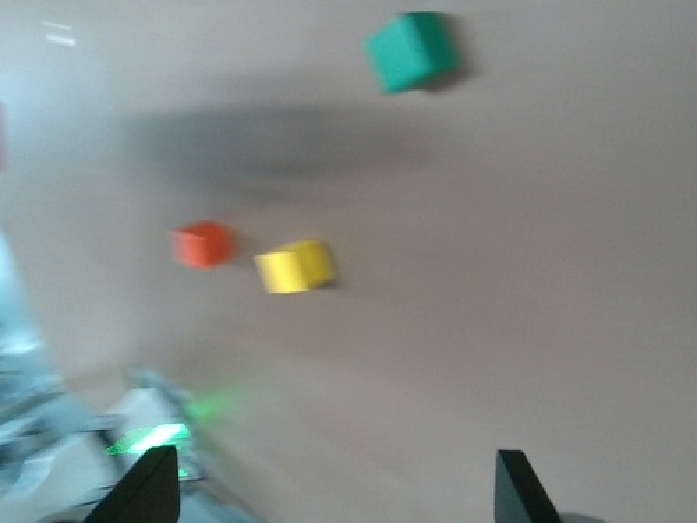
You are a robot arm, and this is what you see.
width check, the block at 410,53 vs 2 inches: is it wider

Yes

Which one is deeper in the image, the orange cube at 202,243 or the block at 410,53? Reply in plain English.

Farther: the orange cube

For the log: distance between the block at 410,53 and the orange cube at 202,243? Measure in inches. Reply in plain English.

Estimated: 16.6 inches.

